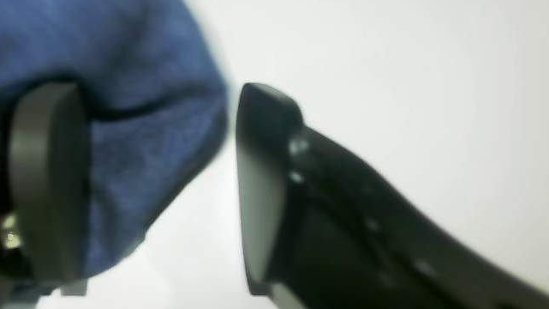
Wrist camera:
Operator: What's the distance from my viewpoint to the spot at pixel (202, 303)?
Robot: Approximately 11.0cm
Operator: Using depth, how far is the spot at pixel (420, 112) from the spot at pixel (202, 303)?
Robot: Approximately 7.0cm
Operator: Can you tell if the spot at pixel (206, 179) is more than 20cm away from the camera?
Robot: Nope
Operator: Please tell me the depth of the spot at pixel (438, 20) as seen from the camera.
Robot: Approximately 12.9cm
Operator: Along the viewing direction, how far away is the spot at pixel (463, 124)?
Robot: Approximately 12.4cm
